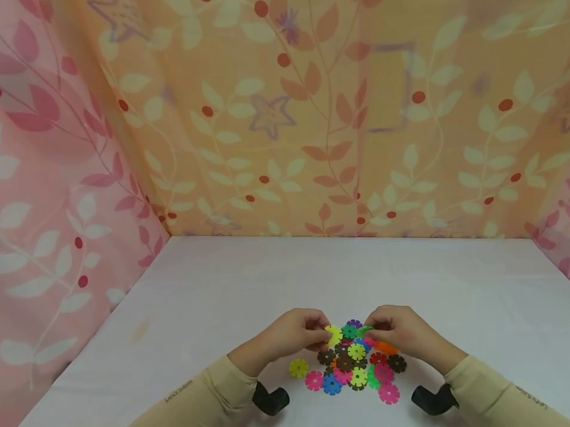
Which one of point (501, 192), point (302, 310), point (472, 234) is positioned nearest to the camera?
point (302, 310)

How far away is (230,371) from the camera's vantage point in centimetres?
36.0

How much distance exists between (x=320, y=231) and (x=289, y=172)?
0.22 meters

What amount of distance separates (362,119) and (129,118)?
49.3 centimetres

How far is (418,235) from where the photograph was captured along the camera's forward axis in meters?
0.74

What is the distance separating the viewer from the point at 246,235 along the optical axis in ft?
2.79

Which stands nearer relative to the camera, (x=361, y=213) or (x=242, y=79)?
(x=242, y=79)

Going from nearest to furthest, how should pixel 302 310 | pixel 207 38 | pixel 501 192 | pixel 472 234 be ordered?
pixel 302 310, pixel 207 38, pixel 501 192, pixel 472 234

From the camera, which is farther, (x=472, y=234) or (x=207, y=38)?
(x=472, y=234)

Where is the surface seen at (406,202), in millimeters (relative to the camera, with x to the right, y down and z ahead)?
(309, -31, 677)

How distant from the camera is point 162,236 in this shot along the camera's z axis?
820mm

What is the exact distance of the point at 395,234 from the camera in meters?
0.75

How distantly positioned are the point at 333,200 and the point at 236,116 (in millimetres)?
307

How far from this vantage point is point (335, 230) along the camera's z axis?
0.77 m

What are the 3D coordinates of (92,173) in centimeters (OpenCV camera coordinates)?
(-37.7, -8.9, 59.8)

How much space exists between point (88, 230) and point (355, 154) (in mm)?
568

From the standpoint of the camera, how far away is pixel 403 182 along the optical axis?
2.099 ft

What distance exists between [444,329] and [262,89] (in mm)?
632

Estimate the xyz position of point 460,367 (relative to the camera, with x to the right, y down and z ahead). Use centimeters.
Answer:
(22.3, 21.8, 33.1)

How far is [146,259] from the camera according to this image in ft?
2.45

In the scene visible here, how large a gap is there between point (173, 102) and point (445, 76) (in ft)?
1.76

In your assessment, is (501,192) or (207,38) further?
(501,192)

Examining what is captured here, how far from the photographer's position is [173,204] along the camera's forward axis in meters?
0.78
